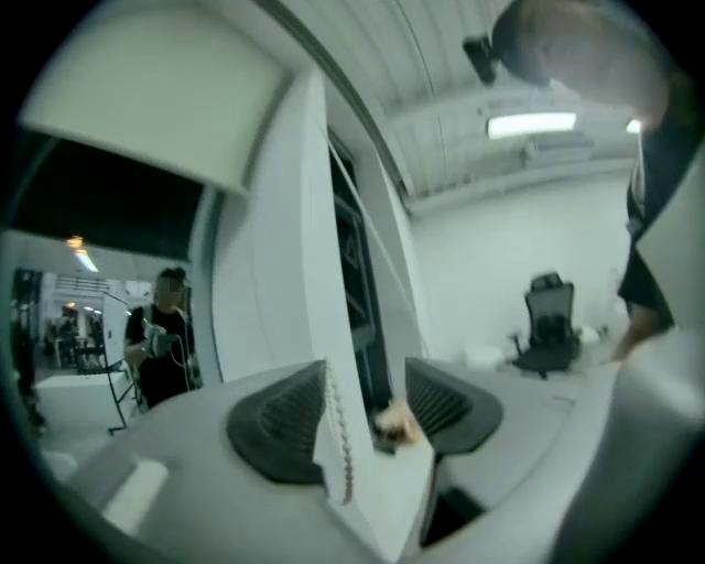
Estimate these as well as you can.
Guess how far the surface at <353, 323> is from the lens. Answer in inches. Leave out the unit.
39.9
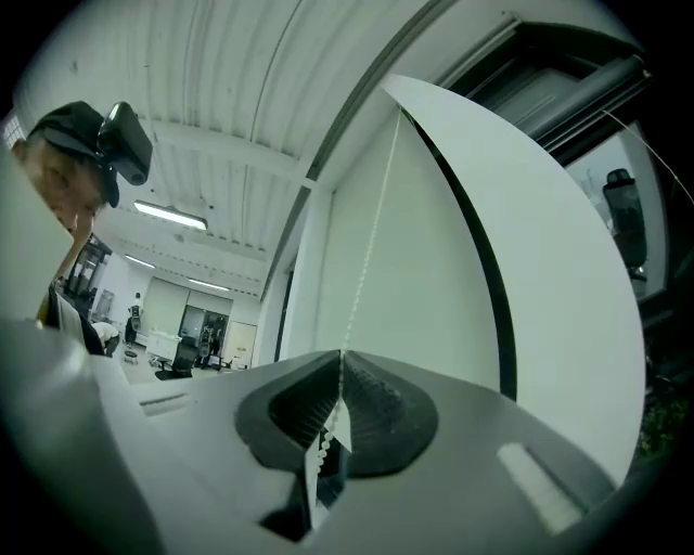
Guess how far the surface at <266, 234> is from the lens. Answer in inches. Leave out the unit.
85.3
